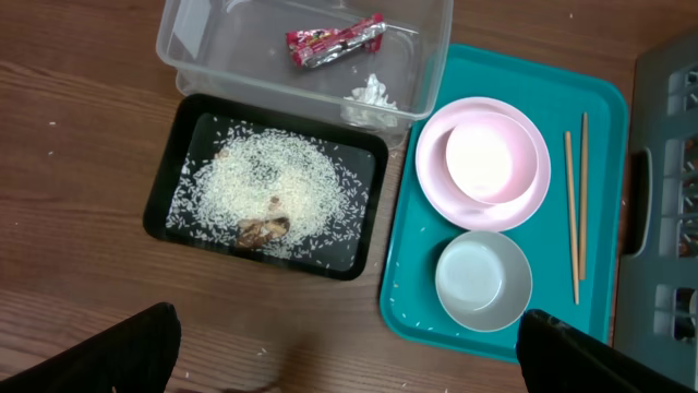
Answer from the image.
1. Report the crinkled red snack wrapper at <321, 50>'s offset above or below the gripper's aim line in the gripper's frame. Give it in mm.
The gripper should go 41 mm up.
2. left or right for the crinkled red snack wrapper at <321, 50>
Left.
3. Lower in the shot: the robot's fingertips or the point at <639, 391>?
In the shot, the point at <639, 391> appears lower than the robot's fingertips.
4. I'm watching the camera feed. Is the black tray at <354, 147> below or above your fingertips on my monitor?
In the shot, the black tray at <354, 147> is above the fingertips.
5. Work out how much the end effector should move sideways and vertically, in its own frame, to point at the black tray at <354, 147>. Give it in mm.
Move 6 mm to the right and 80 mm down.
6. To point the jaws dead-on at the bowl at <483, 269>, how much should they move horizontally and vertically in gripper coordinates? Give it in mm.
The alignment correction needed for the bowl at <483, 269> in the gripper's own frame is 177 mm to the right and 218 mm down.
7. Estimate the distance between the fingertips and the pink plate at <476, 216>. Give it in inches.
Close to 16.2 in.
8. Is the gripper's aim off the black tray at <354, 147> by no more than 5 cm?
no
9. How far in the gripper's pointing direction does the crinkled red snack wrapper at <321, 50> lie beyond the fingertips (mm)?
420 mm ahead.
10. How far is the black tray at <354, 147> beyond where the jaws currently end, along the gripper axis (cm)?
39.3 cm or so.
